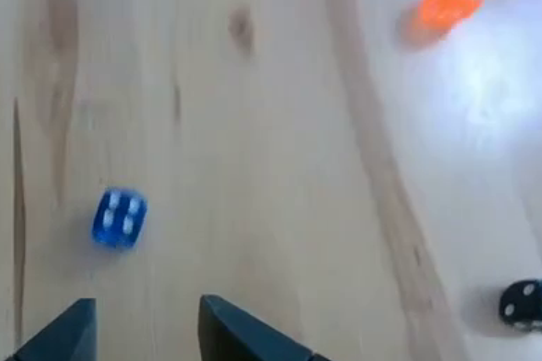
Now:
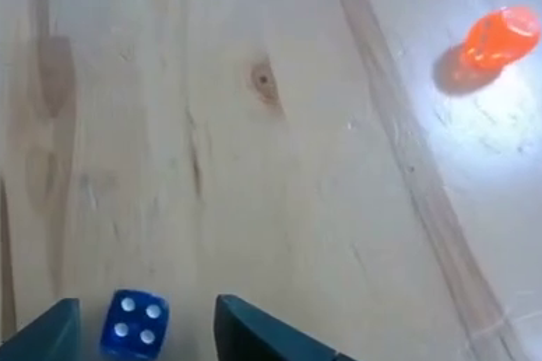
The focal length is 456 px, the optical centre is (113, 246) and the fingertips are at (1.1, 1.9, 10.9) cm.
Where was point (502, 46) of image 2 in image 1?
[452, 4]
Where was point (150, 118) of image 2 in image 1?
[141, 56]
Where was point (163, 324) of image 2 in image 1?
[140, 218]
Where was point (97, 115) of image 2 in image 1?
[96, 52]
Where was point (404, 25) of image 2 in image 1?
out of view
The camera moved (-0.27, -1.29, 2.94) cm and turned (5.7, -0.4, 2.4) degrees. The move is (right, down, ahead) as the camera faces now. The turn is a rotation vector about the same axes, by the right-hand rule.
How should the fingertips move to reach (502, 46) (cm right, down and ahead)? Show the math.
In image 1: (452, 4)
Lens distortion: small
Without the rotation = (452, 4) rotated by (-5.7, 0.4, -2.4) degrees = (432, 45)
Shift in x = 432 − 502 = -70 px
Pixels from centre = 432 − 113 = 319 px
Depth = (focal length × move right − pixels from centre × move ahead) ÷ shift = (456 × (-0.27) − 319 × 2.94) ÷ (-70) = (-123.12 − 937.86) ÷ (-70) = -1060.98 ÷ (-70) = 15.2 cm
Right of the camera = (x − centre x) × depth ÷ focal length = (502 − 113) × 15.2 ÷ 456 = 13.0 cm
Down from the camera = (y − centre y) × depth ÷ focal length = (46 − 246) × 15.2 ÷ 456 = -6.7 cm
From the fingertips = (right, down, depth) − fingertips = (13.0, -6.7, 15.2) − (1.1, 1.9, 10.9) = (11.9, -8.6, 4.3) cm
Would closing now pinch that exact spot? no
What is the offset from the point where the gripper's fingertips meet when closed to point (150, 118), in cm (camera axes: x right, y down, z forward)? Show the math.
In image 1: (141, 56)
Lens distortion: small
Without the rotation = (141, 56) rotated by (-5.7, 0.4, -2.4) degrees = (136, 106)
Shift in x = 136 − 150 = -14 px
Pixels from centre = 136 − 113 = 23 px
Depth = (focal length × move right − pixels from centre × move ahead) ÷ shift = (456 × (-0.27) − 23 × 2.94) ÷ (-14) = (-123.12 − 67.62) ÷ (-14) = -190.74 ÷ (-14) = 13.6 cm
Right of the camera = (x − centre x) × depth ÷ focal length = (150 − 113) × 13.6 ÷ 456 = 1.1 cm
Down from the camera = (y − centre y) × depth ÷ focal length = (118 − 246) × 13.6 ÷ 456 = -3.8 cm
From the fingertips = (right, down, depth) − fingertips = (1.1, -3.8, 13.6) − (1.1, 1.9, 10.9) = (0.0, -5.7, 2.7) cm
Would closing now pinch that exact spot? no
